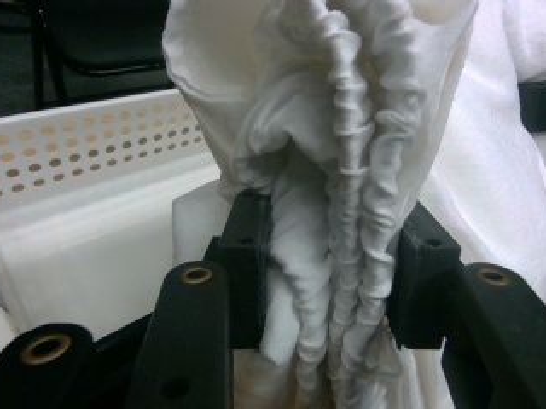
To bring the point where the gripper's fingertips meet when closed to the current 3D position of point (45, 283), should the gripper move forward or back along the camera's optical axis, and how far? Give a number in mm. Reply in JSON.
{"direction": "forward", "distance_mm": 166}

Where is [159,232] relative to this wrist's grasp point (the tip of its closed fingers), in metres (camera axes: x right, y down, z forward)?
(-0.114, 0.017, 0.219)

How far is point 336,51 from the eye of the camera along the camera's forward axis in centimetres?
7.1

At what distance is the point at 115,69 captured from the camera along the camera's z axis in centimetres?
84.7

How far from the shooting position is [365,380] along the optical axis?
0.282ft

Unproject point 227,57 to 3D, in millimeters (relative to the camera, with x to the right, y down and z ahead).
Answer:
(-12, -38, 97)

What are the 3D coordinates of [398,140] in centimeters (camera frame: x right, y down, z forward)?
(2.5, -1.3, 7.2)

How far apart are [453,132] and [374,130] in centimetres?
6.0

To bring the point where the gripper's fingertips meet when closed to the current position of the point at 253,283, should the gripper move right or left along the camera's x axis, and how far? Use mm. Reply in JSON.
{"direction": "left", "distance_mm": 18}

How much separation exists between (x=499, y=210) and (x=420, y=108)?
0.07 meters

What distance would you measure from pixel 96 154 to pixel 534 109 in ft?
1.05

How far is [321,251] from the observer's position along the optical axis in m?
0.09

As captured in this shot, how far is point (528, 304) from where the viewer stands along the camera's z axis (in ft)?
0.20

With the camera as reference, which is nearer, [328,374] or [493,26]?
[328,374]

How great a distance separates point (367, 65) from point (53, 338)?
0.07 meters

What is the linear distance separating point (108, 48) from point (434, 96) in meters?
0.94

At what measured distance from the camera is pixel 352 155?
0.07 metres

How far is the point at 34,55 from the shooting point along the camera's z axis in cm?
87.7

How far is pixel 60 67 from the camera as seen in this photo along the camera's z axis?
0.82 metres

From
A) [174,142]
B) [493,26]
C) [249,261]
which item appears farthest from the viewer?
[174,142]

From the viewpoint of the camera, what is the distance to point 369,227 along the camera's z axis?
0.258 ft

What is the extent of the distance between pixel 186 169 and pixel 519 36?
0.31m

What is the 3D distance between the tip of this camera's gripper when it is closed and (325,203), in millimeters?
22

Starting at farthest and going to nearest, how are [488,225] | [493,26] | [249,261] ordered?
1. [493,26]
2. [488,225]
3. [249,261]

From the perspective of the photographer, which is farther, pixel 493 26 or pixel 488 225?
pixel 493 26

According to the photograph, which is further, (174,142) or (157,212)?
(174,142)

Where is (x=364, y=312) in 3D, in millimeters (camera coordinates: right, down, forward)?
(21, 25, 83)
